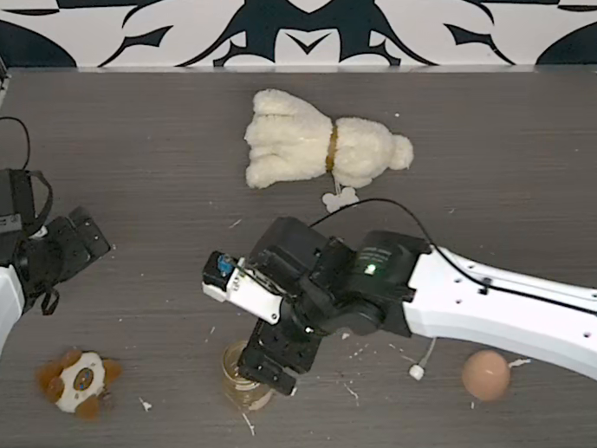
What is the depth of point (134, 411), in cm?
85.2
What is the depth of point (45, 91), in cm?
121.6
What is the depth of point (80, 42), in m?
1.217
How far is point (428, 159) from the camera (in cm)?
108.6
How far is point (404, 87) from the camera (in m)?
1.254
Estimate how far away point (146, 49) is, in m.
1.237
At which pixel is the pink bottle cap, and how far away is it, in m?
(485, 375), 0.841 m
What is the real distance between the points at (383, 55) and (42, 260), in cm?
76.7
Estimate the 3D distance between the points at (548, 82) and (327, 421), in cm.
76.8
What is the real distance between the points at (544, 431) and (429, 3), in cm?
69.8
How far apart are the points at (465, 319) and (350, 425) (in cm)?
40.1
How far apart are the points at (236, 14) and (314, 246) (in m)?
0.673
